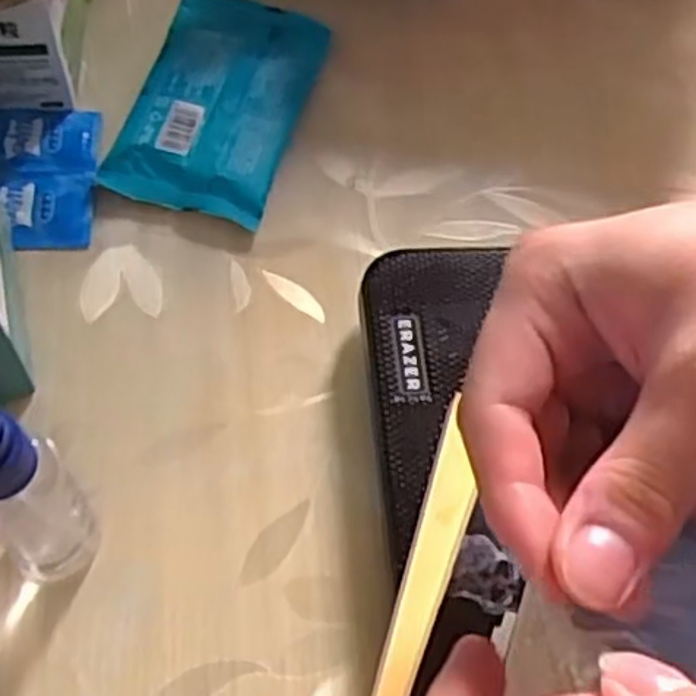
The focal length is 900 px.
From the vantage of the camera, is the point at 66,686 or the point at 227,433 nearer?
the point at 66,686

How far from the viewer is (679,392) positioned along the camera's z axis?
0.20 metres

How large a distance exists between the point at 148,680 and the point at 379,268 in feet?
0.59

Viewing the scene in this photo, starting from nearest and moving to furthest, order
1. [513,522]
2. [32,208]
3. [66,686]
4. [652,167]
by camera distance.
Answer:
1. [513,522]
2. [66,686]
3. [32,208]
4. [652,167]

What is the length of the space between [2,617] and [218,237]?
0.18 meters

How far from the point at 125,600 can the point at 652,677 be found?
216mm

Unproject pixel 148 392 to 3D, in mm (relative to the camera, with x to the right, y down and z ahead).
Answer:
(-83, 18, 371)

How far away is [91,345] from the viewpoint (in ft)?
1.24

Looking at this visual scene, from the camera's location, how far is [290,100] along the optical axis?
431 millimetres

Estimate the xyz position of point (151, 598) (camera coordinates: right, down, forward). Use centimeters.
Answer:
(-7.4, 9.3, 34.3)

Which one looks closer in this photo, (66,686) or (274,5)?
(66,686)

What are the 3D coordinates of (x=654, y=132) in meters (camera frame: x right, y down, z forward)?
(0.157, -0.111, 0.459)

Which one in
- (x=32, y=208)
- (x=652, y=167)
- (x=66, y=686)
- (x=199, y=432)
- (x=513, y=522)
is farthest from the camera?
(x=652, y=167)

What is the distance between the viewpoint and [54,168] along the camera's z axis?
0.41 meters

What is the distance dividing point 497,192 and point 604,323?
0.724ft

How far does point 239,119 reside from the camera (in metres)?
0.42

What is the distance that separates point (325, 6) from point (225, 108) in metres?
0.10

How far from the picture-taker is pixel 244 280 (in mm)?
401

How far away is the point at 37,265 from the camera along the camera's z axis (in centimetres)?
39.7

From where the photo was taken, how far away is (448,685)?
21.3 centimetres

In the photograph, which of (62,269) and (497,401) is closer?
(497,401)

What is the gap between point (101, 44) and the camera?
1.653ft

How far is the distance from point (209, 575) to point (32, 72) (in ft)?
0.79
